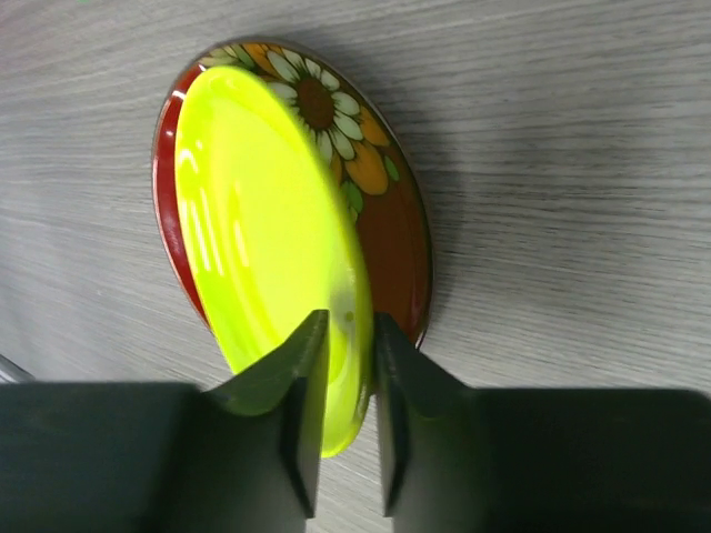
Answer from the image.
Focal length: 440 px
On the screen, to get to the lime green round plastic plate @ (274,255), which vertical direction does the red floral round plate @ (353,138) need to take?
Answer: down
Horizontally, does moving the gripper right lead away from the lime green round plastic plate @ (274,255)?
Answer: Yes
